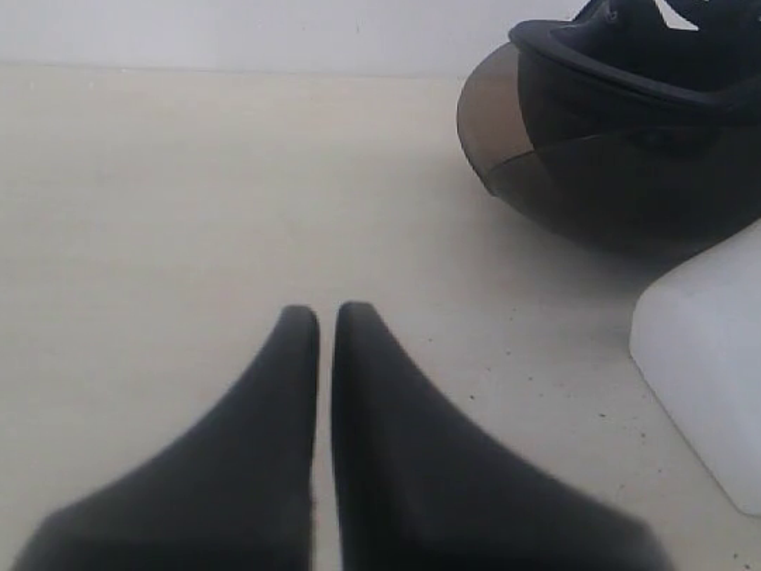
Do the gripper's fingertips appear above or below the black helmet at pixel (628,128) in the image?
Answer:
Below
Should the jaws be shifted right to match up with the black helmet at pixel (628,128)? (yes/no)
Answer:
Yes
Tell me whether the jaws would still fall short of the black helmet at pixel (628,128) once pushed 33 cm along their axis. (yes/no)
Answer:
No
